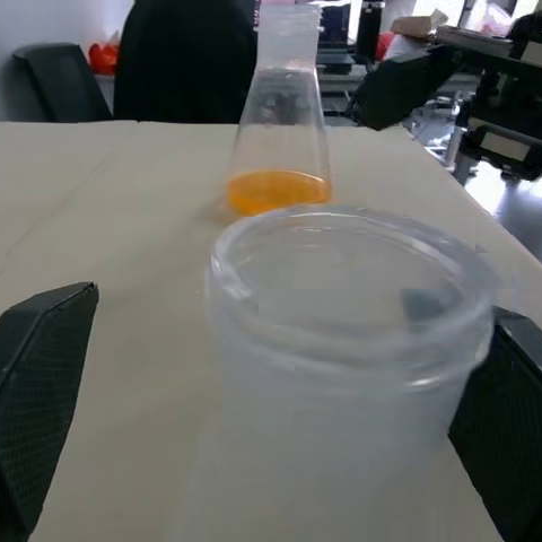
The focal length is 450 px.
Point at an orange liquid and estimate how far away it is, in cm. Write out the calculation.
Location: (269, 194)
Opposite edges: (228, 197), (324, 180)
Size in the image = √((324 − 228)² + (197 − 180)²) = 97 px
True size ≈ 7.7 cm
Depth = focal length × true size ÷ size in the image = 450 × 7.7 ÷ 97 = 35.7 cm
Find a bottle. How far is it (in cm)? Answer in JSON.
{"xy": [273, 117], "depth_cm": 31.6}
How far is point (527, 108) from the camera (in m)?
0.168
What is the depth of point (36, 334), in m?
0.068
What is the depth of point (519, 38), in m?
0.162
